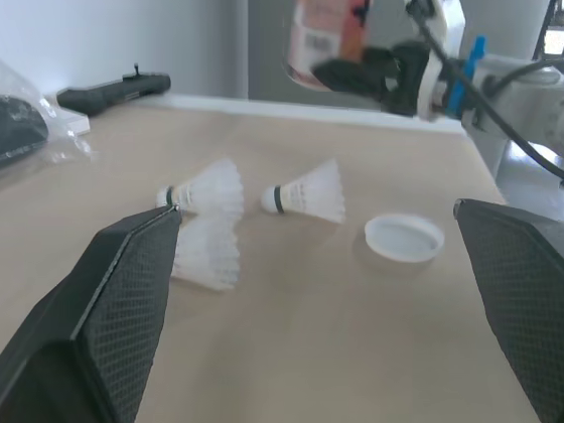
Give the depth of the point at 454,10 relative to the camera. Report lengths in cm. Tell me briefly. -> Approximately 32.5 cm.
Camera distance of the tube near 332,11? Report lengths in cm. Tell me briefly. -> 35.7 cm, roughly.
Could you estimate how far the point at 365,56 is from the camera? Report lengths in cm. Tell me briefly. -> The depth is 37.2 cm.
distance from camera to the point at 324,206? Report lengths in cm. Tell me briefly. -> 37.0 cm from the camera.
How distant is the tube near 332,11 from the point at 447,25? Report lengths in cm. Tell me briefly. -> About 10.2 cm apart.
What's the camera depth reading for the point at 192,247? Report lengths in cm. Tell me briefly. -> 28.4 cm.
